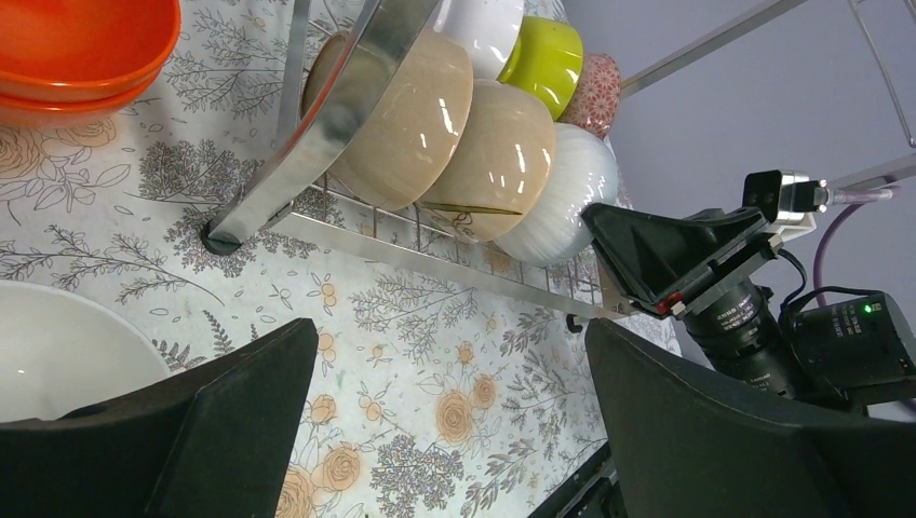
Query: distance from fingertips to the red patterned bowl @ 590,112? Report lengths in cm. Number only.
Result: 33.9
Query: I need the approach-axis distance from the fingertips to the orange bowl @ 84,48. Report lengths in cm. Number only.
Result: 13.5
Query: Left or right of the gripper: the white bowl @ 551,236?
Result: right
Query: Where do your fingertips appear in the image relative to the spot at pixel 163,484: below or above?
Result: above
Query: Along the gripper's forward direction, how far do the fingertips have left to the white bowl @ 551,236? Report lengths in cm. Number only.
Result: 15.5
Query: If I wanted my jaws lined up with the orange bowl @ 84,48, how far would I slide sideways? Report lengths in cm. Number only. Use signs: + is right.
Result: -17.5
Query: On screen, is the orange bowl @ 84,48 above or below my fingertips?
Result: above
